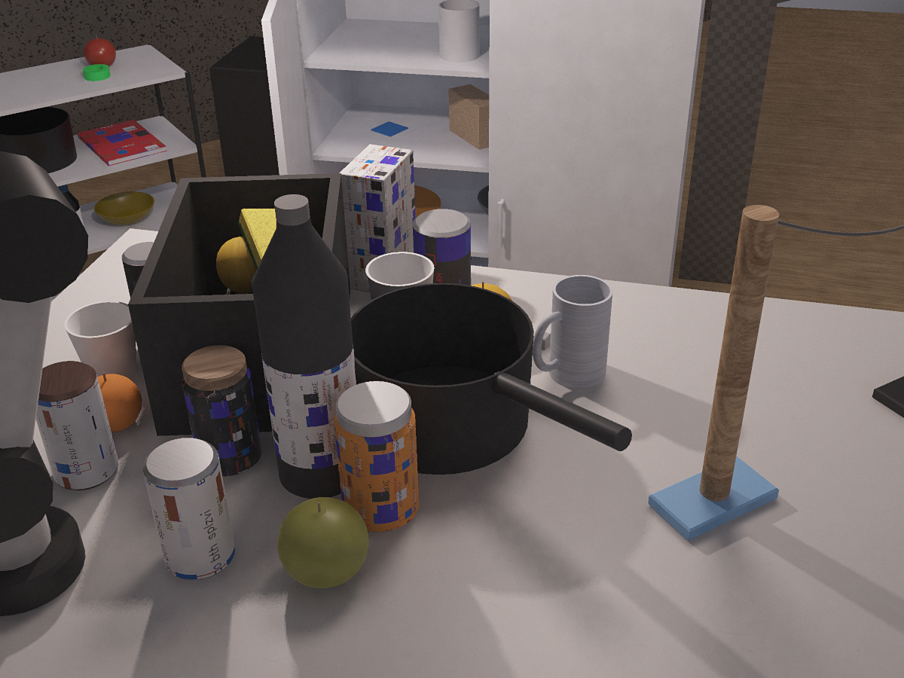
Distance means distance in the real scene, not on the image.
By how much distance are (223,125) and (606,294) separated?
1.903 m

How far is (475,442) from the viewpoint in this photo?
106.5 cm

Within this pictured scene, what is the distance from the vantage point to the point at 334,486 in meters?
1.049

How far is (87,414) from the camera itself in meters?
1.024

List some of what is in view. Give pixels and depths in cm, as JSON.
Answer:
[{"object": "can", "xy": [444, 244], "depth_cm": 129.7}, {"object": "cup", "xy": [107, 346], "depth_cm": 118.0}]

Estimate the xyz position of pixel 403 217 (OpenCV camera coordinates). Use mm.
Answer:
(-64, -161, 1372)

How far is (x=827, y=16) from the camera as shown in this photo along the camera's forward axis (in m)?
4.974

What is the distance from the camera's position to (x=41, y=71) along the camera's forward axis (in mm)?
2322

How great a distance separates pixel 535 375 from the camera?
1.225m

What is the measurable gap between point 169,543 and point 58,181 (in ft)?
5.066

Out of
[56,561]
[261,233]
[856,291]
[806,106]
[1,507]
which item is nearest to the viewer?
[1,507]

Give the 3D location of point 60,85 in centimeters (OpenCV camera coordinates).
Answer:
(-84.6, -54.8, 224.3)

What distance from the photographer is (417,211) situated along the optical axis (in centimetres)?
239.7

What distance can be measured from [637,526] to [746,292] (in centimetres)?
26.5

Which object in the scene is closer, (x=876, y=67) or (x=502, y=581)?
(x=502, y=581)

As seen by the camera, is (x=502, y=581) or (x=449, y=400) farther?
(x=449, y=400)

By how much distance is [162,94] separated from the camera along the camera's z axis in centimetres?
362.9

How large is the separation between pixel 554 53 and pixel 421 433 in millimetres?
1123
